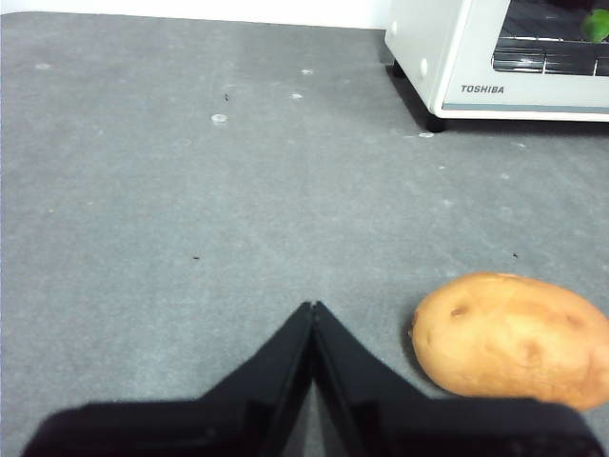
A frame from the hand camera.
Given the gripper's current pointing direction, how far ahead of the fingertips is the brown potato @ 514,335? about 0.051 m
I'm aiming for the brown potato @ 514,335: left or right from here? right
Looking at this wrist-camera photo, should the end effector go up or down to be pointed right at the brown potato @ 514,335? down
